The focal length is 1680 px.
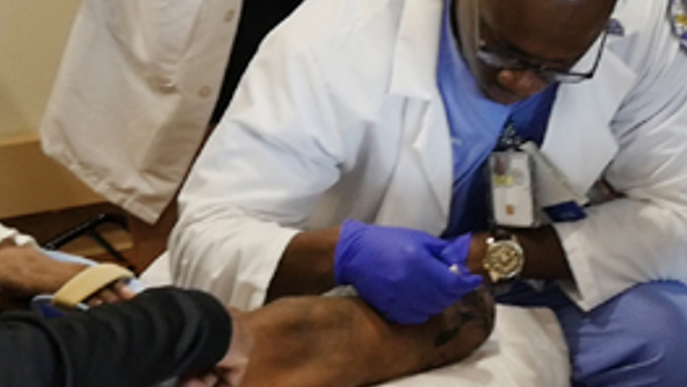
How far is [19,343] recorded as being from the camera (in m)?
1.37

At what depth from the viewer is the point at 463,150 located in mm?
1978

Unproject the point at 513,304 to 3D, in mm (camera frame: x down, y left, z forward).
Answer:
(134, -205, 2029)

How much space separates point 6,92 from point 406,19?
1.49 meters

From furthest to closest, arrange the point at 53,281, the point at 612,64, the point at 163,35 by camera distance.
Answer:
1. the point at 163,35
2. the point at 612,64
3. the point at 53,281

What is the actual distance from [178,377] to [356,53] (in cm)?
49

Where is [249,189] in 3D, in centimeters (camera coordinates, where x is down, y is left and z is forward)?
(0, 11, 191)

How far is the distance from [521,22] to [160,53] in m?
0.96

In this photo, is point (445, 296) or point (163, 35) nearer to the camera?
point (445, 296)

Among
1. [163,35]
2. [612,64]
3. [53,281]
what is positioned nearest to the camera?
[53,281]

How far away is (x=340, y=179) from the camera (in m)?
2.02

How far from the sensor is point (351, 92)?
191 cm

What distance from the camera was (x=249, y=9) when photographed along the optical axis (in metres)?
2.69

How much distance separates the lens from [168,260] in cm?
201

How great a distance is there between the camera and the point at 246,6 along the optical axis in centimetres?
269

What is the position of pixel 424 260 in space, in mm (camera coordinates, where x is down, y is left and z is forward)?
(70, -85, 1769)

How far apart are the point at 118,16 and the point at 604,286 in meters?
1.03

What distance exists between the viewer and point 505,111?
1.97 m

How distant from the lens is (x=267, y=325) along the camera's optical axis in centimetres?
169

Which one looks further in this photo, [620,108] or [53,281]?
[620,108]

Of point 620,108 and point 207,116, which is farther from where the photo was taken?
point 207,116

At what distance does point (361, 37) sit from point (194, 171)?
25 cm

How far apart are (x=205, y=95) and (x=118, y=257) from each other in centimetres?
57
